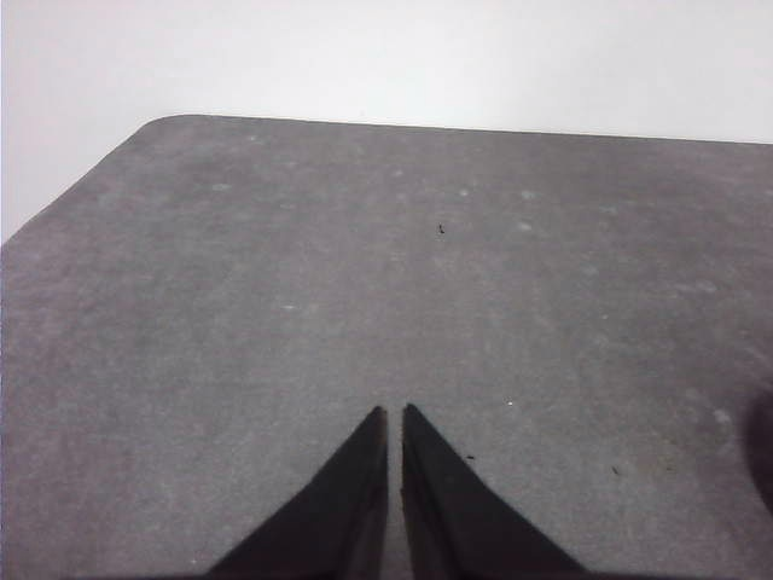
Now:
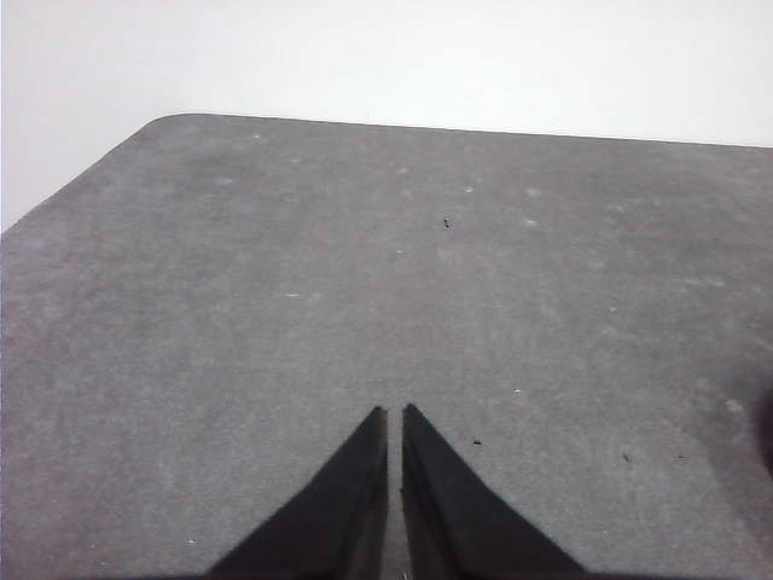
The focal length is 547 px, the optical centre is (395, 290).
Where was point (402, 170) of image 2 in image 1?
[398, 173]
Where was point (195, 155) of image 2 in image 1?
[190, 159]
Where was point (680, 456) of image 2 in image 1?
[668, 468]
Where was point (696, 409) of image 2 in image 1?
[684, 419]
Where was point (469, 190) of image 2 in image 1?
[464, 193]
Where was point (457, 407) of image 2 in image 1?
[451, 421]
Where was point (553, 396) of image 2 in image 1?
[545, 409]
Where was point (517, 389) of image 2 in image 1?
[510, 402]
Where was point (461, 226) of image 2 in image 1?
[456, 232]
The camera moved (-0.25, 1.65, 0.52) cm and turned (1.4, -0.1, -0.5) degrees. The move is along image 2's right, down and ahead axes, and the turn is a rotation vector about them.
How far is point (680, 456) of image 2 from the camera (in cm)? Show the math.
Same point in image 1: (668, 468)
Lens distortion: small
Corrected for the turn = (668, 468) rotated by (-1.4, 0.1, 0.5) degrees = (670, 485)
Shift in y = 485 - 456 = 29 px
Pixels from centre = 485 - 290 = 195 px
Depth = (focal length * move down - pixels from centre * move ahead) / shift = (547 * 1.65 - 195 * 0.52) / 29 = (902.55 - 101.4) / 29 = 801.15 / 29 = 27.6 cm
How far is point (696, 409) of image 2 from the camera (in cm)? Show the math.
Same point in image 1: (684, 419)
Lens distortion: small
Corrected for the turn = (684, 419) rotated by (-1.4, 0.1, 0.5) degrees = (686, 436)
Shift in y = 436 - 409 = 27 px
Pixels from centre = 436 - 290 = 146 px
Depth = (focal length * move down - pixels from centre * move ahead) / shift = (547 * 1.65 - 146 * 0.52) / 27 = (902.55 - 75.92) / 27 = 826.63 / 27 = 30.6 cm
